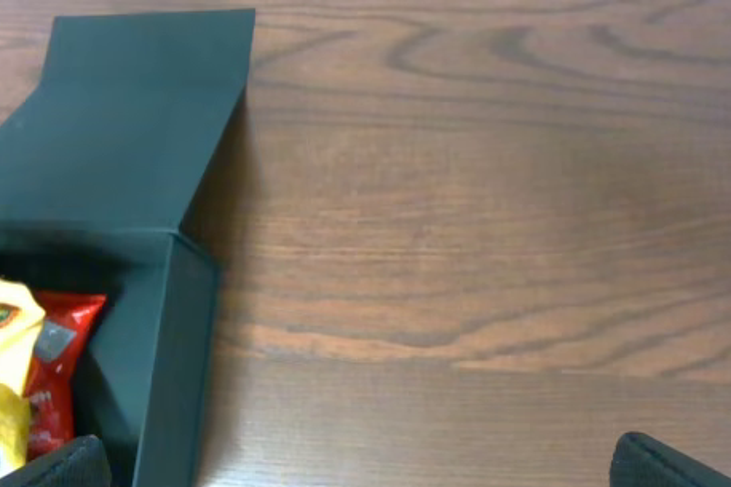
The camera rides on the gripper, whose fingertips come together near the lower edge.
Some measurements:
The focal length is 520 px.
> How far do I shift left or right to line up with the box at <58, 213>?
0.204 m left.
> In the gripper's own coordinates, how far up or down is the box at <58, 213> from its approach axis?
0.031 m down.
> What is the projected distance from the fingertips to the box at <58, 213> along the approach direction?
Approx. 0.270 m.
